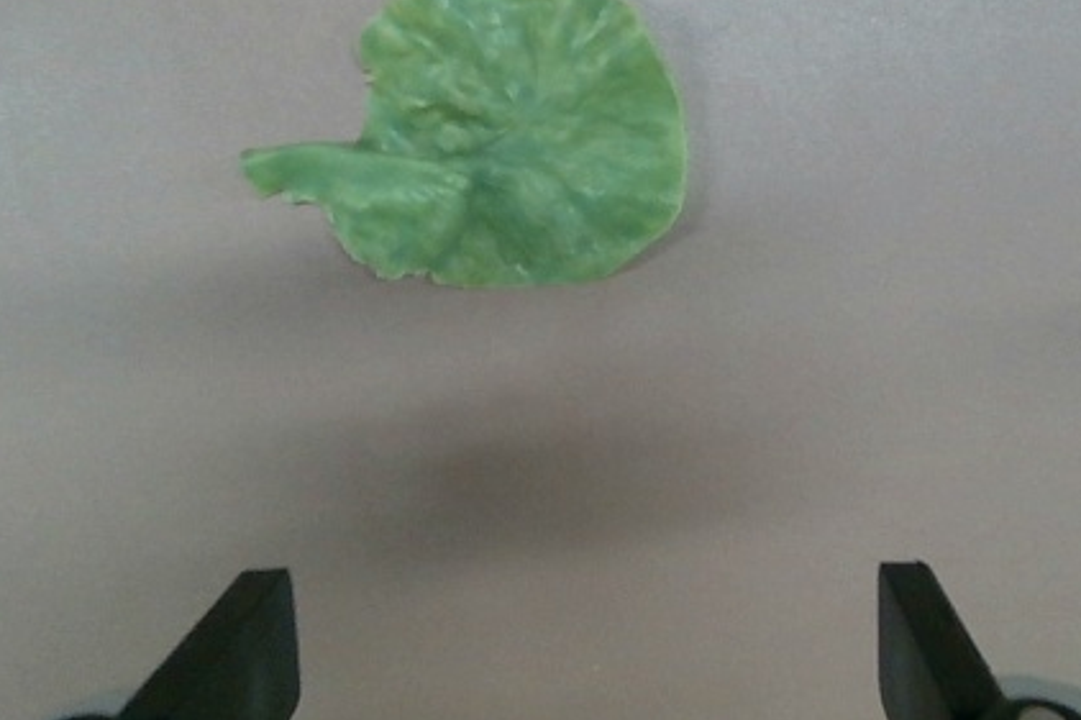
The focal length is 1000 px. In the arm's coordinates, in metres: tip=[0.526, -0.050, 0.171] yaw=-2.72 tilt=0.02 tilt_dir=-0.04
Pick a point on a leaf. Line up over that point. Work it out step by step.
Leaf: pixel (521, 155)
Spot straight below the gripper: (627, 337)
Error right in the picture ~ -0.034 m
Error up in the picture ~ 0.063 m
Picture right, in the arm's axes = (cos(yaw), sin(yaw)) = (cos(-2.72), sin(-2.72)) = (-0.912, -0.409)
Picture up, in the arm's axes = (-sin(yaw), cos(yaw)) = (0.409, -0.912)
Move = error right * picture right + error up * picture up = -0.034 * (-0.912, -0.409) + 0.063 * (0.409, -0.912) = (0.057, -0.044) m
Target = tip + move = (0.526, -0.050) + (0.057, -0.044) = (0.583, -0.094) m
Length of the move = sqrt(0.057**2 + (-0.044)**2) = 0.072 m
Lined up to begin with (within 0.02 m)? 0.072 >= 0.02, so no
